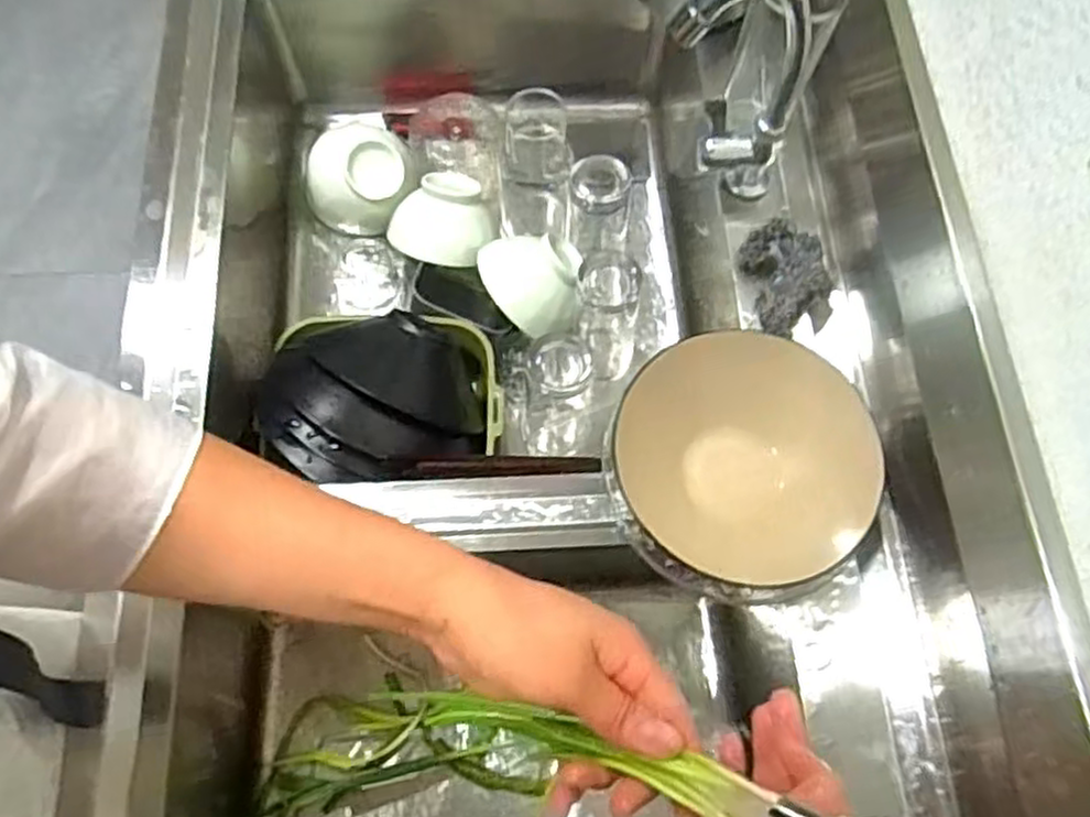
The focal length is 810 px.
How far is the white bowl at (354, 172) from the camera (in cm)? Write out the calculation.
Endpoints: (360, 122), (360, 237)
Actual size ≈ 11.7 cm
Size in pixels = 237 - 122 = 115 px
Depth = focal length * actual size / size in pixels = 810 * 11.7 / 115 = 82.4 cm
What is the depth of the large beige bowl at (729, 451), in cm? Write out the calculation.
Endpoints: (606, 464), (885, 464)
Actual size ≈ 18.9 cm
Size in pixels = 885 - 606 = 279 px
Depth = focal length * actual size / size in pixels = 810 * 18.9 / 279 = 54.9 cm
